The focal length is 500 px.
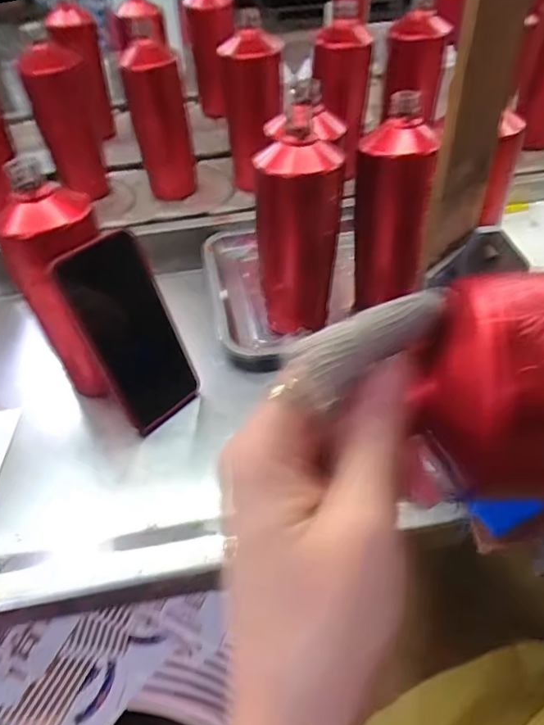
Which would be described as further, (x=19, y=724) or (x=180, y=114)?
(x=180, y=114)

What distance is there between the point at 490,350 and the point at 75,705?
58.0cm

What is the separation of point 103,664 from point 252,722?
504 millimetres

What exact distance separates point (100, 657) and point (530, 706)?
0.430 meters

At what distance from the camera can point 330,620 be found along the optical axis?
134 millimetres

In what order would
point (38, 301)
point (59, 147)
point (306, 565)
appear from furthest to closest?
point (59, 147)
point (38, 301)
point (306, 565)

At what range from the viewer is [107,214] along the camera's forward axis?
2.383ft

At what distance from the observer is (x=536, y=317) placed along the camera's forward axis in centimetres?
15.3

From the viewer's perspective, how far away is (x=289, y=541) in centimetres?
14.3

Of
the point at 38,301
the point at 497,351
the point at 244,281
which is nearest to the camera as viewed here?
the point at 497,351

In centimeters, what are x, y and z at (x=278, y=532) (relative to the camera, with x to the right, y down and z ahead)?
(0.2, 5.1, 14.4)

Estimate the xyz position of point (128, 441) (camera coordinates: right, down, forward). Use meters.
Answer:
(-0.135, 0.074, 0.459)

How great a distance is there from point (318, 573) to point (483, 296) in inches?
4.23

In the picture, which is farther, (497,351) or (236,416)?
(236,416)

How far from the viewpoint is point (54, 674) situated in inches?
20.67

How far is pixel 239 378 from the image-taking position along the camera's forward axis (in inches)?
19.87

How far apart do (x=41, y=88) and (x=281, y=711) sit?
0.736 m

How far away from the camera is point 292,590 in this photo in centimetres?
13.7

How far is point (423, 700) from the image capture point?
1.301 ft

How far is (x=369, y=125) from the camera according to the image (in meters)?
0.913

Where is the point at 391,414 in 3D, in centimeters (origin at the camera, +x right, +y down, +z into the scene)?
(4.0, 1.8, 16.7)

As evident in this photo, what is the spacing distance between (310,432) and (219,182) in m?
0.727
